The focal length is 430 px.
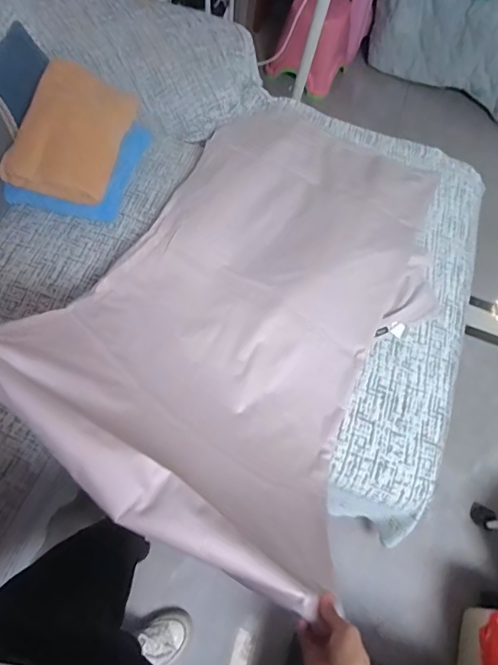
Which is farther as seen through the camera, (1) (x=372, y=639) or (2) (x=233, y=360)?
(1) (x=372, y=639)

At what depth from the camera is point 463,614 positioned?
4.163 feet

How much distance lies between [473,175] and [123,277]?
113.3 cm

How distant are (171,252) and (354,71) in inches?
77.45

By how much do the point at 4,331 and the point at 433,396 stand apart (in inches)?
35.48

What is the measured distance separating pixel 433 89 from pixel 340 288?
174.3cm

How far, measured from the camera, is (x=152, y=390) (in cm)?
82.5

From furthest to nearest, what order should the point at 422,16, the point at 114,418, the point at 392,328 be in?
1. the point at 422,16
2. the point at 392,328
3. the point at 114,418

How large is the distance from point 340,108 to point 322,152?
3.477 feet

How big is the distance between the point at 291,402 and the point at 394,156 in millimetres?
872

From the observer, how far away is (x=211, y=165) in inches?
46.06

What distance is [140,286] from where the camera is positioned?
98.3 centimetres

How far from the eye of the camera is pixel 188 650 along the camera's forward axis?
111.1 centimetres

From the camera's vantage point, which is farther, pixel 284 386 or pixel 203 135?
pixel 203 135

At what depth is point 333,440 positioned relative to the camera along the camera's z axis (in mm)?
950

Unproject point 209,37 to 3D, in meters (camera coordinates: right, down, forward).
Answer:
(-0.121, -0.887, 1.269)

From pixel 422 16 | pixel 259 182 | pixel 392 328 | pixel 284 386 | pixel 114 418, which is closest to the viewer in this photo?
pixel 114 418

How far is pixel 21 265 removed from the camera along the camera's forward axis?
1.066 metres

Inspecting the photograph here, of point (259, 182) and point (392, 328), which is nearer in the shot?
point (392, 328)

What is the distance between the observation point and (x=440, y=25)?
79.87 inches

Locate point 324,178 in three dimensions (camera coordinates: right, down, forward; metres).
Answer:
(0.212, -0.437, 1.231)

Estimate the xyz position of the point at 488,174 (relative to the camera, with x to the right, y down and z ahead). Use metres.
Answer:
(1.097, -0.729, 2.053)

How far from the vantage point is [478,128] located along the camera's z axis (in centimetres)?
219.8
